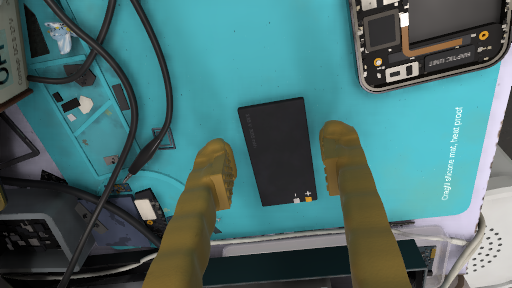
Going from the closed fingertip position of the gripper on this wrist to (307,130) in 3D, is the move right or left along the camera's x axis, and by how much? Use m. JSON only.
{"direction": "right", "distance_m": 0.019}

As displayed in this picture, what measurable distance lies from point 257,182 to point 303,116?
0.182 feet

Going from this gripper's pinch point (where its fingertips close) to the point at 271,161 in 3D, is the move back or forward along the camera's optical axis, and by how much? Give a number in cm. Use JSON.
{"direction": "forward", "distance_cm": 2.8}

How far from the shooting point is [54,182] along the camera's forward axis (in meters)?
0.22

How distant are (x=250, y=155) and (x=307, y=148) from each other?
35 mm

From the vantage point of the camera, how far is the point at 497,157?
691 millimetres

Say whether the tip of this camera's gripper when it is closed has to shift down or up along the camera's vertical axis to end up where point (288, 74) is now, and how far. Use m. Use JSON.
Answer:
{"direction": "up", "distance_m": 0.042}

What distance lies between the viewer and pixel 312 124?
191 mm

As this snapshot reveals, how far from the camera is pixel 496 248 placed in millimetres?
702

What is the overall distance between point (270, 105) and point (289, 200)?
7.2cm

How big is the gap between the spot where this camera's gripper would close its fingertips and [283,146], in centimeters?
2.3

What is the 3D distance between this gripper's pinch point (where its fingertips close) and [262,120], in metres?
0.02

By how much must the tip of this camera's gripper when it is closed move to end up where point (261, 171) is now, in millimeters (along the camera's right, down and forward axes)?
(-8, 13, 33)

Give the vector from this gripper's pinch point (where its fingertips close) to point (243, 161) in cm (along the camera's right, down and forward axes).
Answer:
(-1.9, 0.6, 3.4)

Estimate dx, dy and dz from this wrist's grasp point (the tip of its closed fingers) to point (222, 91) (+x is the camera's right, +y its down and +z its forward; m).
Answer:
(-0.030, -0.034, 0.008)

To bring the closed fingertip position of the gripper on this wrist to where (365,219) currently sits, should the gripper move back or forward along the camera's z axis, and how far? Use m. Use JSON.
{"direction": "back", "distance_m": 0.079}

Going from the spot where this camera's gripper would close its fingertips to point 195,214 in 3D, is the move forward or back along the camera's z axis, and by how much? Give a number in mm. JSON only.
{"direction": "back", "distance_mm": 58}

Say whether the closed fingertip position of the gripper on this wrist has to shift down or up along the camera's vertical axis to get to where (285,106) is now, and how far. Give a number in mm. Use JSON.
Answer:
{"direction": "up", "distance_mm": 26}

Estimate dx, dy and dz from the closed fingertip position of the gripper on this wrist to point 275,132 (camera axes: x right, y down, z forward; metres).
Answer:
(0.000, -0.012, 0.017)

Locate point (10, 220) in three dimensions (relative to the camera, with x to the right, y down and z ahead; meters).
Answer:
(-0.173, 0.054, 0.228)
